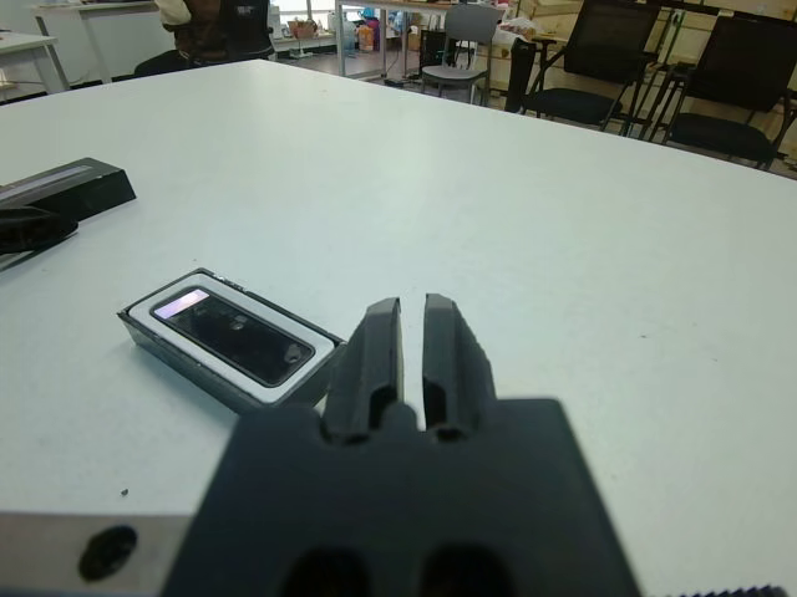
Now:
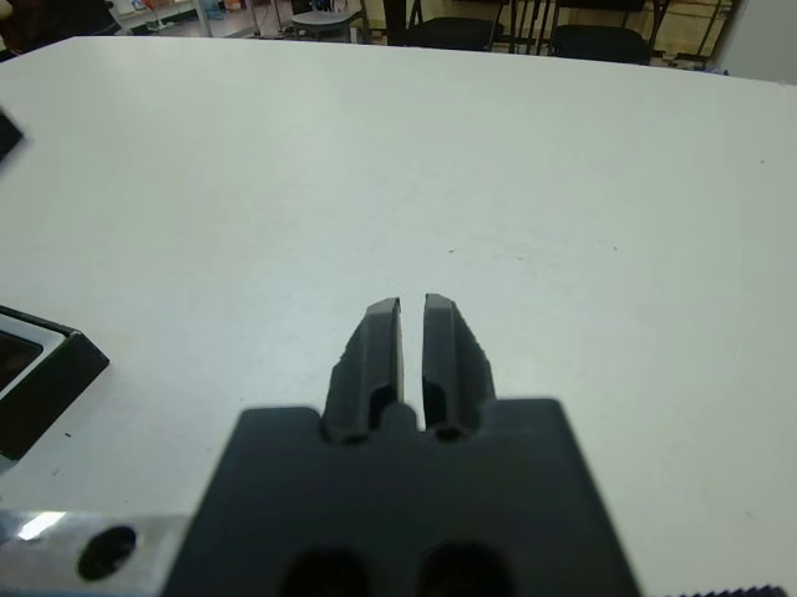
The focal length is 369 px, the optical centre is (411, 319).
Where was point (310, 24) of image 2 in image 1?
[436, 76]
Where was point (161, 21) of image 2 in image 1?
[302, 50]
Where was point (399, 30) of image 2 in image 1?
[518, 94]
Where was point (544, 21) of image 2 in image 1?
[666, 106]
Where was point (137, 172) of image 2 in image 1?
[339, 202]
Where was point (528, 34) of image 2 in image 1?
[647, 115]
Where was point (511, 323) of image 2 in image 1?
[718, 429]
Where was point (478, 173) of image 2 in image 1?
[654, 264]
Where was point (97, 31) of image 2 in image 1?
[254, 52]
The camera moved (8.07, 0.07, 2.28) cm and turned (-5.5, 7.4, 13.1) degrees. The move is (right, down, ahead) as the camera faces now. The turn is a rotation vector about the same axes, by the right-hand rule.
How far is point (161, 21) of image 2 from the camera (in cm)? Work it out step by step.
Match in image 1: (302, 50)
Lens distortion: too large to triangulate
Estimated depth ≈ 313.6 cm
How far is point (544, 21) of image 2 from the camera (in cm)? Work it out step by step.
Match in image 1: (666, 106)
Lens distortion: small
With the camera's turn undone = (666, 106) rotated by (5.5, -7.4, -13.1) degrees = (559, 25)
Shift in x = 559 - 544 = 15 px
Pixels from centre = 559 - 411 = 148 px
Depth = (focal length * move right - pixels from centre * move ahead) / shift = (369 * 8.07 - 148 * 2.28) / 15 = (2977.83 - 337.44) / 15 = 2640.39 / 15 = 176.0 cm
